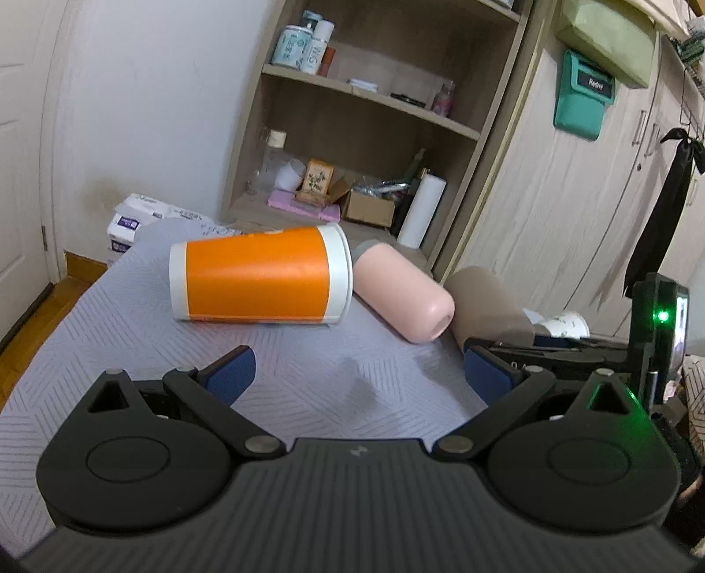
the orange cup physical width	7.0 cm.
